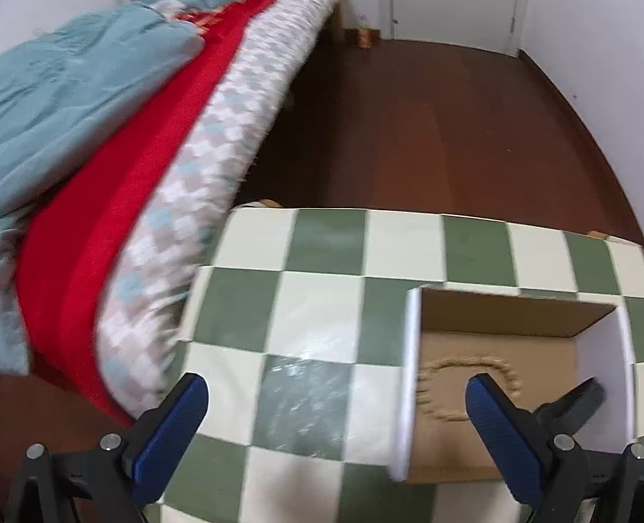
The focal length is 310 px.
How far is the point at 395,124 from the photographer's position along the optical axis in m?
1.119

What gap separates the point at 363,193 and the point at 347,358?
75.3 centimetres

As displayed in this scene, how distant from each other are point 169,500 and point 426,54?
211.0cm

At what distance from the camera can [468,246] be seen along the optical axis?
0.289 metres

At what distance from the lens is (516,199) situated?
872 millimetres

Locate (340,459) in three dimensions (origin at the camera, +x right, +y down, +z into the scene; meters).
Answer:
(0.013, 0.152, 0.206)

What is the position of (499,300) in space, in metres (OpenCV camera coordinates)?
(0.122, 0.025, 0.190)

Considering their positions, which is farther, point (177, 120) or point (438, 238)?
point (177, 120)

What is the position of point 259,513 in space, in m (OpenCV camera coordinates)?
(-0.053, 0.199, 0.187)

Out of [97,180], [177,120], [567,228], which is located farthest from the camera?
[567,228]

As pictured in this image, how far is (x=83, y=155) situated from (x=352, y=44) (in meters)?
1.875

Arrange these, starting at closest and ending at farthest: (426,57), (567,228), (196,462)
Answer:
(196,462) < (567,228) < (426,57)

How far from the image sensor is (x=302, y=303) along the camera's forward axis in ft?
0.919

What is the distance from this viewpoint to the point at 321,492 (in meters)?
0.193

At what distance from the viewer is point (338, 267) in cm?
29.5

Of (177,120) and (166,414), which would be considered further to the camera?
(177,120)

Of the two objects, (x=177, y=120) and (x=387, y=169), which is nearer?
(x=177, y=120)

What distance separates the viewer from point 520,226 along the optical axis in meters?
0.294

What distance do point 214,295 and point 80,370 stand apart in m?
0.187

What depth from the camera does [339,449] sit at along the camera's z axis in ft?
0.690

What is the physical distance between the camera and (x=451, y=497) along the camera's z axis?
0.175 metres

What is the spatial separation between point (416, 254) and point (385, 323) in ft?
0.251

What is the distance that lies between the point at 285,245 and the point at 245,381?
13.9cm
